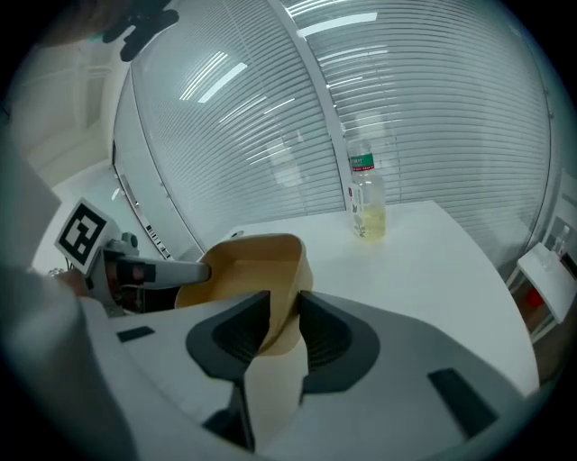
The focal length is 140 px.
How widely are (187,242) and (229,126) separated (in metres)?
1.00

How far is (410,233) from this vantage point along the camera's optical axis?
234 mm

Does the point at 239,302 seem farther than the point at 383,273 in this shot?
No

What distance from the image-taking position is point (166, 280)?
0.368 feet

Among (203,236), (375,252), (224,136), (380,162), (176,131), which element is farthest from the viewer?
(203,236)

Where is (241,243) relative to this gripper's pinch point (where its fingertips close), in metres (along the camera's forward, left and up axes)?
(0.051, 0.051, 0.034)

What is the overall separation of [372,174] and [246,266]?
0.25m

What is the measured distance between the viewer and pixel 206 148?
500 mm

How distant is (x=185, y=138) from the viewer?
0.50 metres

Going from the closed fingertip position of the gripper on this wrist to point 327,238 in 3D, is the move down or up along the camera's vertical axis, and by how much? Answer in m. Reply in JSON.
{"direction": "up", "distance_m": 0.028}

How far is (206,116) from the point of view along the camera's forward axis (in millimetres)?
418

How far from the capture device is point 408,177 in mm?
319

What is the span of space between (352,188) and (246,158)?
0.42 metres

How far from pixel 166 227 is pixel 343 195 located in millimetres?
1515

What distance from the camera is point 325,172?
415 millimetres

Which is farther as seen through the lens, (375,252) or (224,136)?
(224,136)

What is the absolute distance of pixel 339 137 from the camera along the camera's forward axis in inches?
12.35

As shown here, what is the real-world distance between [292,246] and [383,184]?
0.21 meters

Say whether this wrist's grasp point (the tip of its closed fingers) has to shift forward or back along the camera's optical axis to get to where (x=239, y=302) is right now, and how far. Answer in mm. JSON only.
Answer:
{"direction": "back", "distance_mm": 29}

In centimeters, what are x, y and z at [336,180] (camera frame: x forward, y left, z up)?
(41.6, -15.5, 15.4)

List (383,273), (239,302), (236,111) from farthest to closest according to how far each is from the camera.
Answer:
(236,111)
(383,273)
(239,302)

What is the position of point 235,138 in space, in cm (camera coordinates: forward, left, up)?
(44.3, 20.2, 34.1)

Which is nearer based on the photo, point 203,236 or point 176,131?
point 176,131

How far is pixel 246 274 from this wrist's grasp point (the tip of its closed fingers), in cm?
7.1

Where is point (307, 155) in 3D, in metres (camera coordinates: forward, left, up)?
(0.404, -0.060, 0.233)

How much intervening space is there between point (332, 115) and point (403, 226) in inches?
12.99

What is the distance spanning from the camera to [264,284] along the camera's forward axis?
14.7cm
